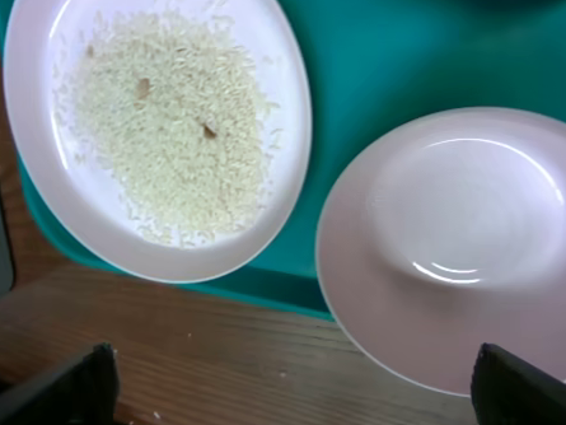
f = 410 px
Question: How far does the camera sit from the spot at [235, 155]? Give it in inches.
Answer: 8.5

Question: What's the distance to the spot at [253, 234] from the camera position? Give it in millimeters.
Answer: 221

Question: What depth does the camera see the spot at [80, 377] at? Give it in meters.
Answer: 0.081

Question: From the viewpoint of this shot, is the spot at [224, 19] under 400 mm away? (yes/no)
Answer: Yes.

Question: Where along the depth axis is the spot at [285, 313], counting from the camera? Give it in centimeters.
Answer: 24.8

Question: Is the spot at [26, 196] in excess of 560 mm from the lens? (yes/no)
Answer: No.

